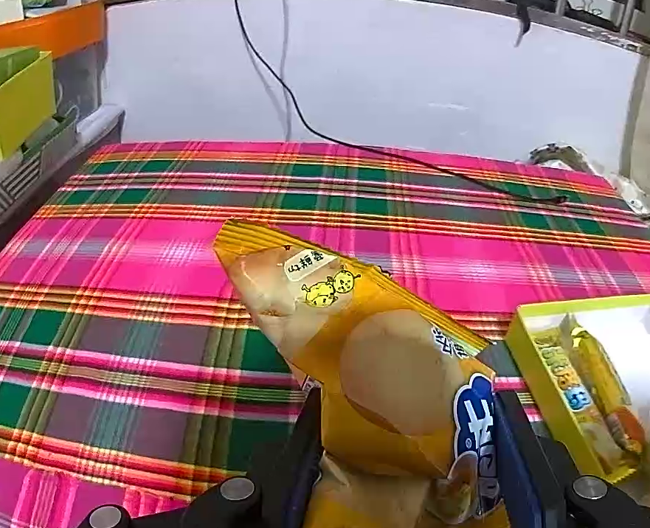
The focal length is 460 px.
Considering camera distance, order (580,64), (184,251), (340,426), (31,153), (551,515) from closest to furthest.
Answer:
(551,515) < (340,426) < (184,251) < (31,153) < (580,64)

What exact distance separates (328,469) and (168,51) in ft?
2.75

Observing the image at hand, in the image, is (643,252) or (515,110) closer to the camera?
(643,252)

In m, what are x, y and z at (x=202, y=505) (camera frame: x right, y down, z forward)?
(-0.025, 0.044, 0.074)

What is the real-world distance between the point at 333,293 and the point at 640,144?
0.86 metres

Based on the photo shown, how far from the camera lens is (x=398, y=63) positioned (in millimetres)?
726

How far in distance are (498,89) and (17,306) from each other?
2.564 ft

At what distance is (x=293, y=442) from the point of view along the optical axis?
92 mm

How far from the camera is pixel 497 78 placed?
71.6cm

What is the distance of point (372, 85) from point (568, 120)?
0.38 metres

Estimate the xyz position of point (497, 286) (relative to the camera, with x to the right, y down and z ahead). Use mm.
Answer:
(150, 19, 377)

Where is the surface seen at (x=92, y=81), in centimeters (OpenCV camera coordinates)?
(-45.6, -34.4, 73.5)

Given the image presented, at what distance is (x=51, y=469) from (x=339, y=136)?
71.6cm

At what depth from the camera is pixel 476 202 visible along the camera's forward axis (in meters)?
0.50

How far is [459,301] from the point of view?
0.36m

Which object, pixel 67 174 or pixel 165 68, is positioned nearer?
pixel 67 174

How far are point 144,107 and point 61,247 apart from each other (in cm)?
50.0

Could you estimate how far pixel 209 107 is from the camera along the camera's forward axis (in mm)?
800

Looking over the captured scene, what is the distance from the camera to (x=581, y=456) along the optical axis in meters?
0.21

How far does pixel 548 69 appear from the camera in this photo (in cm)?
69.2

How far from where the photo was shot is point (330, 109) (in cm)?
78.7

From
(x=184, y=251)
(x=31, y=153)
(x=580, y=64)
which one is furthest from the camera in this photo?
(x=580, y=64)

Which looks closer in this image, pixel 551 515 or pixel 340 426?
pixel 551 515
